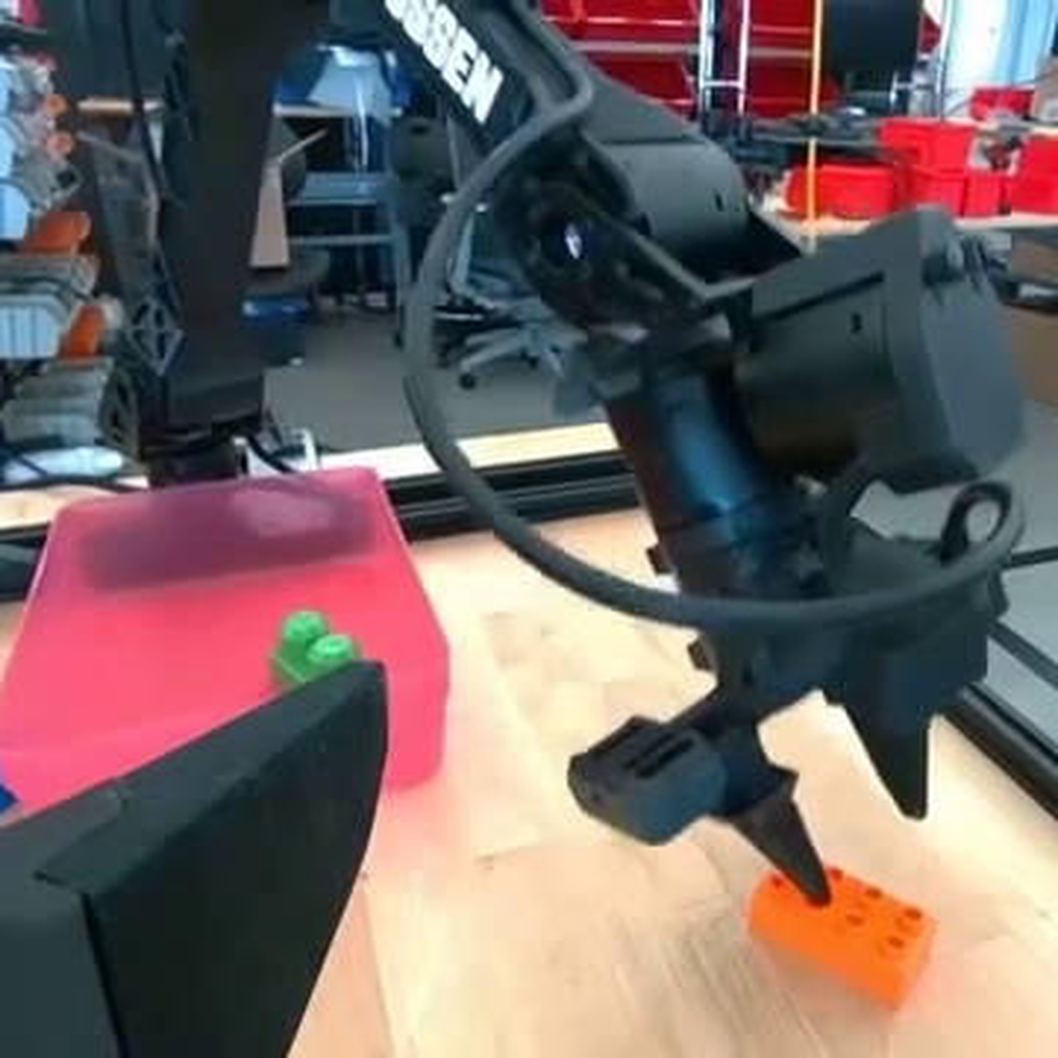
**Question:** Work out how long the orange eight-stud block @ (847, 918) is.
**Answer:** around 0.065 meters

